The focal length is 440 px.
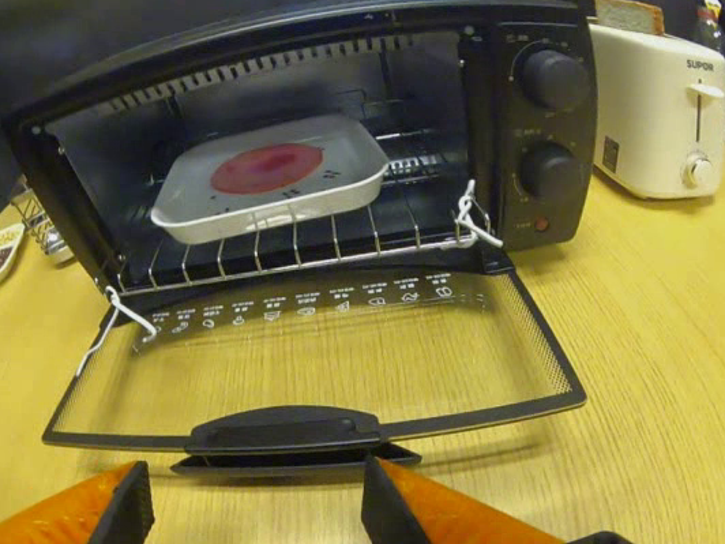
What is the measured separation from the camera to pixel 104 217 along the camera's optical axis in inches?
9.48

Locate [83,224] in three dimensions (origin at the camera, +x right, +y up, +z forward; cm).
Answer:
(-16.6, 3.6, 22.6)

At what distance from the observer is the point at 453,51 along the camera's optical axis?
0.672 feet

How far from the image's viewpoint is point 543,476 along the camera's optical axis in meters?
0.167

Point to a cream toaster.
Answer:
[653,112]

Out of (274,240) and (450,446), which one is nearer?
(450,446)

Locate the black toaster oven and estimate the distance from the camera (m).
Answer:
[523,132], 0.219 m

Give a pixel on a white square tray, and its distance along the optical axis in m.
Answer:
(333,168), 0.268 m

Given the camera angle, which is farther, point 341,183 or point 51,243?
point 51,243

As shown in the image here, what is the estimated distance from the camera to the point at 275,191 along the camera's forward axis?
256mm

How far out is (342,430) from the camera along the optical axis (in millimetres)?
153

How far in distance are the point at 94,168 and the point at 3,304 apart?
226 millimetres

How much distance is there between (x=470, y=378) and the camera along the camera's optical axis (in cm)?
21.6

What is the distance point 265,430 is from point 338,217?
14.9 centimetres

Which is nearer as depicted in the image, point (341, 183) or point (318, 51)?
point (318, 51)

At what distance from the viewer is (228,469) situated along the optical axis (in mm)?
159

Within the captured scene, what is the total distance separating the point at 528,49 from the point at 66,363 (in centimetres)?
36.5

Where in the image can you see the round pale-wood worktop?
(673, 366)

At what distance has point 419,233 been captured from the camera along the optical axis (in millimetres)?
244

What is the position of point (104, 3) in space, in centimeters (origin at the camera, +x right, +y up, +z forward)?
(-33.3, 45.7, 42.9)

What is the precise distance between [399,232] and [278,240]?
2.73 inches
